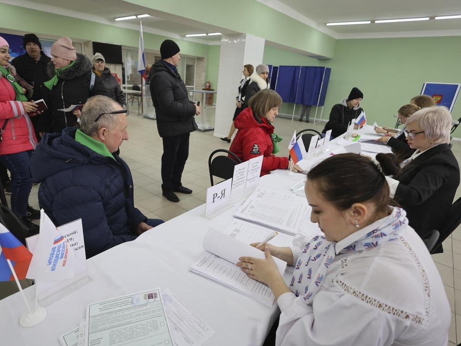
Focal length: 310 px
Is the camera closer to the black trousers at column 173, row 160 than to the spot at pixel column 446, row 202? no
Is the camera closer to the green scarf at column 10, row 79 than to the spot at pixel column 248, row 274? no
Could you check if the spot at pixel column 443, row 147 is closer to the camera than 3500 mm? yes
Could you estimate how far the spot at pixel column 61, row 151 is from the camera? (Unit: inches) 59.9 in
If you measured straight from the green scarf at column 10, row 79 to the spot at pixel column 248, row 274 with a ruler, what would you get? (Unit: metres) 2.359 m
